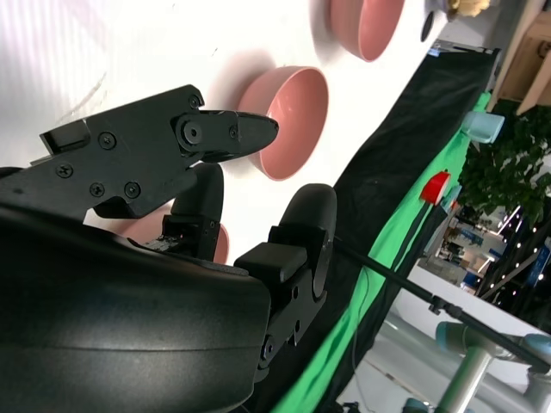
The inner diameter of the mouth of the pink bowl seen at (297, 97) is 10.5cm.
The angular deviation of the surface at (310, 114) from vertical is 24°.
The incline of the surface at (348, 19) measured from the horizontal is 72°.
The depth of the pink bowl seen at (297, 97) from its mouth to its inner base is 4.5cm.
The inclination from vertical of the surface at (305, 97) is 28°.
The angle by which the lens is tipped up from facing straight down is 61°.
